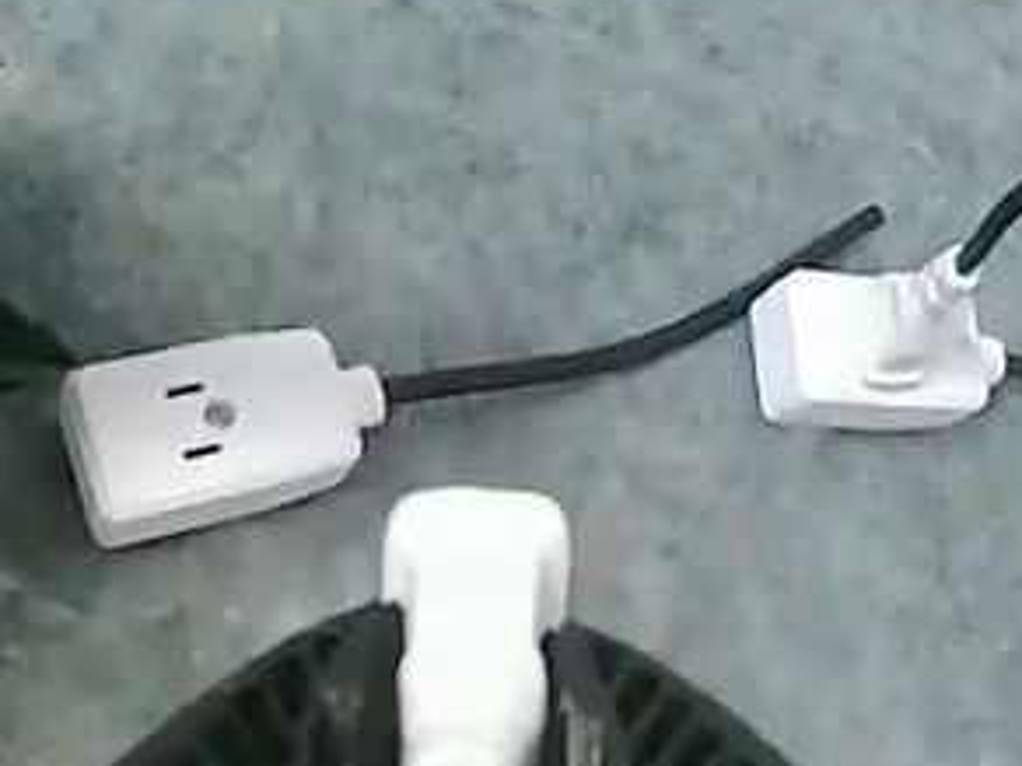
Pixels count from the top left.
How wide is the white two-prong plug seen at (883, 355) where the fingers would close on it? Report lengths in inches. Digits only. 1.3
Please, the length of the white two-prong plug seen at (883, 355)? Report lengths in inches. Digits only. 2.1
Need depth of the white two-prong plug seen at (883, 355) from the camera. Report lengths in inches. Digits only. 13.2
